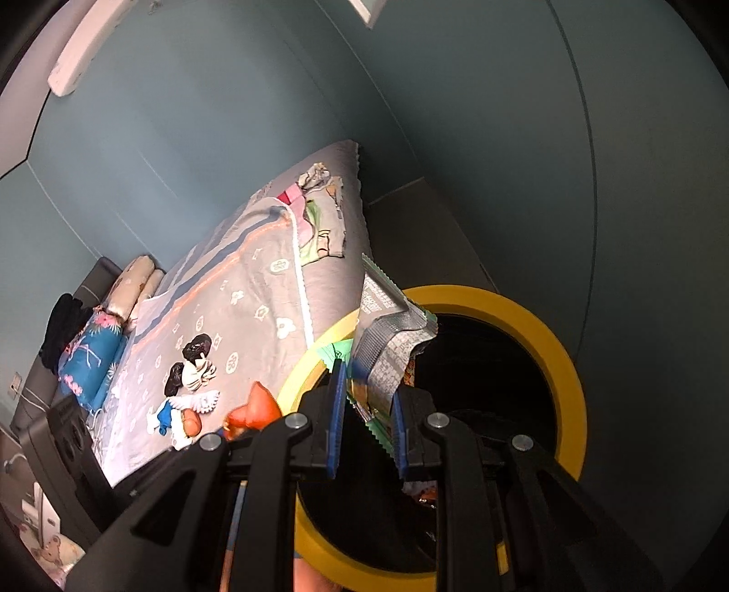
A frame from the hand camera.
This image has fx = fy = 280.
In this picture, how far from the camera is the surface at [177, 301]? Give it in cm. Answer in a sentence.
The distance from the camera to the surface at [177, 301] is 90.3 cm.
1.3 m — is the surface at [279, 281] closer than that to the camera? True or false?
True
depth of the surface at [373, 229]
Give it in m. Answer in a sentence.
The depth of the surface at [373, 229] is 1.472 m.
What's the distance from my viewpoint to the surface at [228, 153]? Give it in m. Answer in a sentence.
Measured from the camera, the surface at [228, 153] is 1.403 m away.
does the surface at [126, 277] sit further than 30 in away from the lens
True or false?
True
